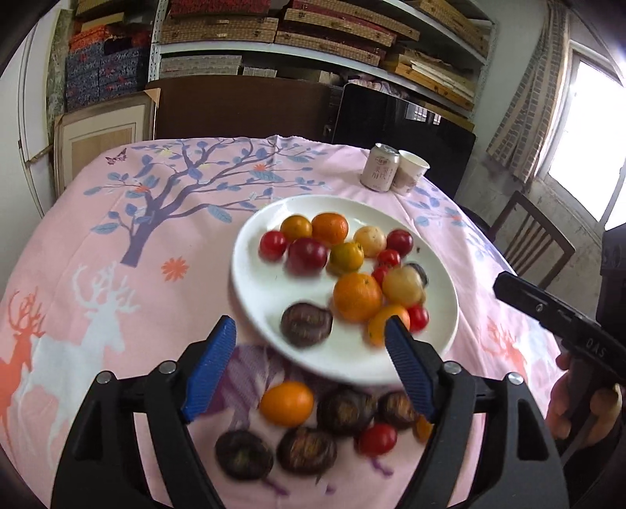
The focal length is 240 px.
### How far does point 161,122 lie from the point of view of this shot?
about 82.9 cm

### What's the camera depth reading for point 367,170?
about 45.7 cm

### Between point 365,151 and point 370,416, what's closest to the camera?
point 370,416

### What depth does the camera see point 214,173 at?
about 39.7 cm

